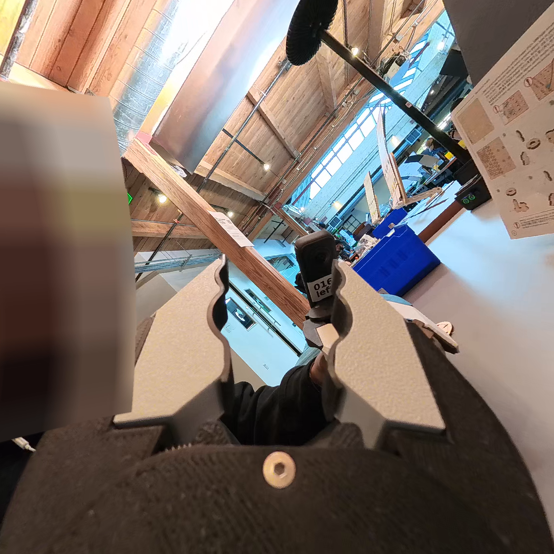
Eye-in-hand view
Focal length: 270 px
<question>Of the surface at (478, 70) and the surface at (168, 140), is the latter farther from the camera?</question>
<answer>yes</answer>
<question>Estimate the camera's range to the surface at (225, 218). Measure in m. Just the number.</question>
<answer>2.44</answer>
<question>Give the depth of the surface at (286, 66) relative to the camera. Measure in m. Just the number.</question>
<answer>3.60</answer>
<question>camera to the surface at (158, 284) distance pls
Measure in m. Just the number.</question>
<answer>4.36</answer>
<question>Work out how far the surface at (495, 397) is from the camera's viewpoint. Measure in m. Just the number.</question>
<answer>0.19</answer>
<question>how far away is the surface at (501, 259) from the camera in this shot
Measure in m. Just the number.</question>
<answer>0.34</answer>
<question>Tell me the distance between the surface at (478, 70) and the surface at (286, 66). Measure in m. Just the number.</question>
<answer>4.12</answer>
